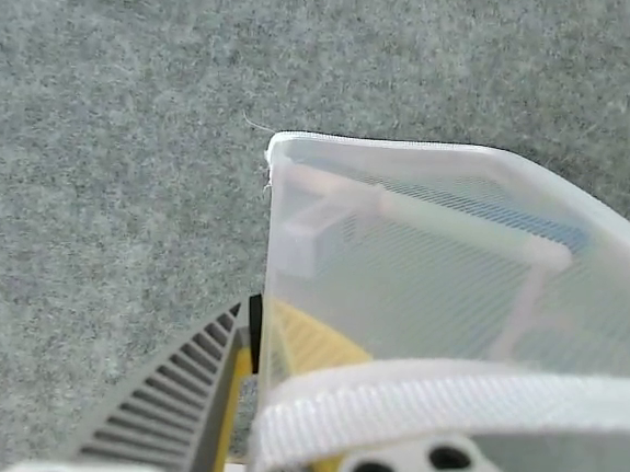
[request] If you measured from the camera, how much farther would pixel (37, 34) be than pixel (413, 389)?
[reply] 16.7 cm.
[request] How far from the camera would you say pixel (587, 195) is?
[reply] 24.6 cm.
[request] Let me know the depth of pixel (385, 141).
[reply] 23.8 cm.
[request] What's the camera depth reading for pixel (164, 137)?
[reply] 24.9 cm.
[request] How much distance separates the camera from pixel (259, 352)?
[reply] 9.2 cm.
